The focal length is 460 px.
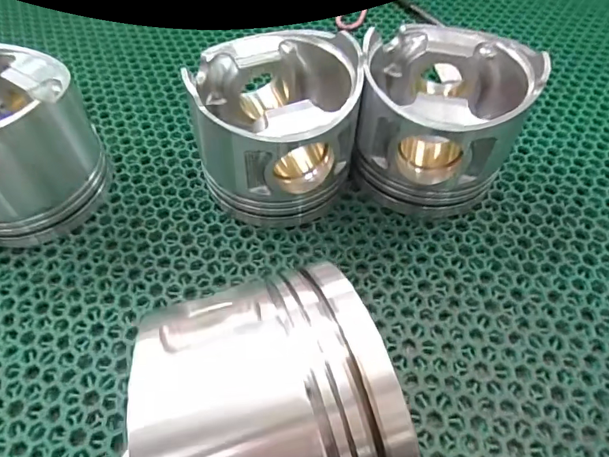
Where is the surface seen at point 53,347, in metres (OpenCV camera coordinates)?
(-0.157, 0.074, 0.277)

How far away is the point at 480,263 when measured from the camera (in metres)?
0.32

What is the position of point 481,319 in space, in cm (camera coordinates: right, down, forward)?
(11.2, 5.8, 29.6)

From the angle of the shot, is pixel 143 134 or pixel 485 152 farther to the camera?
pixel 143 134

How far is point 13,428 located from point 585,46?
0.57m

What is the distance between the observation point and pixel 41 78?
29.0cm

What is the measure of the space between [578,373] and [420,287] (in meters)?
0.10

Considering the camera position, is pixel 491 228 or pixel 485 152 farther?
pixel 491 228

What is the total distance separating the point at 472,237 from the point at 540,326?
73 millimetres

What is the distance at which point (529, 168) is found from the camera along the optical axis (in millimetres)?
369

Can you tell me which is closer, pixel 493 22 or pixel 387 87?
pixel 387 87

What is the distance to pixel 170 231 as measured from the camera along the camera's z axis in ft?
1.07

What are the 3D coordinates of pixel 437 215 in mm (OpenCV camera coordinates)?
(98, -10, 342)

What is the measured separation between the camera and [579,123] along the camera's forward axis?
0.40 metres

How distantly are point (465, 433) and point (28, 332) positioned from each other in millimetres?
270

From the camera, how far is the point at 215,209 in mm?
339

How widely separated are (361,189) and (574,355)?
6.89 inches

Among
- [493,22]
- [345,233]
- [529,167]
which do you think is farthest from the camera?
[493,22]

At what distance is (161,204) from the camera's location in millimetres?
340

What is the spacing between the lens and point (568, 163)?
373 mm

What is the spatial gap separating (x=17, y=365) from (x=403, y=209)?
27.7cm

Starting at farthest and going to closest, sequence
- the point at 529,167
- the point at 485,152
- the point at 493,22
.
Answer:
the point at 493,22
the point at 529,167
the point at 485,152

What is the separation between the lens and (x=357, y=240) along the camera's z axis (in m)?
0.33
